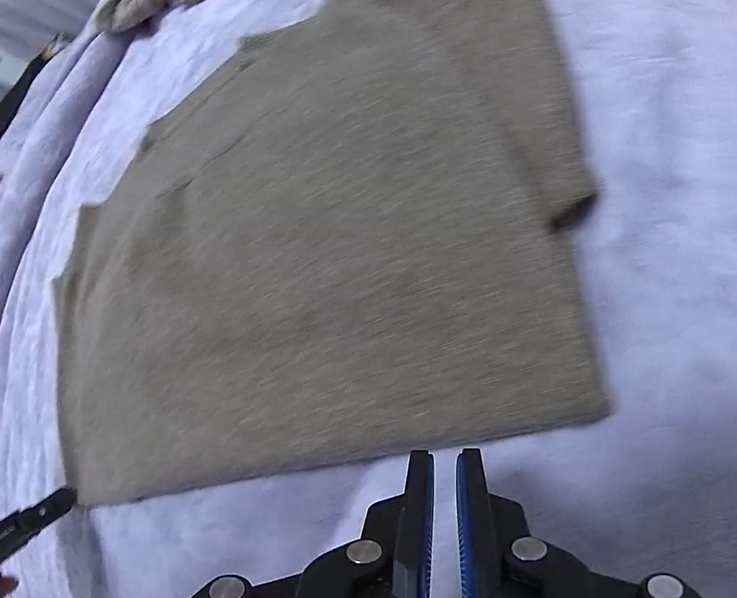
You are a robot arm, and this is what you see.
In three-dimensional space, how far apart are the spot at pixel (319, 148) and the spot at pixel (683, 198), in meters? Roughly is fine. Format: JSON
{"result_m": 0.18}

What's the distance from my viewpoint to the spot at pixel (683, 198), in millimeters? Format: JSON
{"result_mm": 133}

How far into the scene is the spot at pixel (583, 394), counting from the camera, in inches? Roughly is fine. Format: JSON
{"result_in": 5}

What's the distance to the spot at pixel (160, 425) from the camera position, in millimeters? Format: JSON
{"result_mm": 237}

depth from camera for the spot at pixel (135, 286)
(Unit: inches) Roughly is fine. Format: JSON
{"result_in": 11}

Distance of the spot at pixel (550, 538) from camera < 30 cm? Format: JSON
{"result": true}

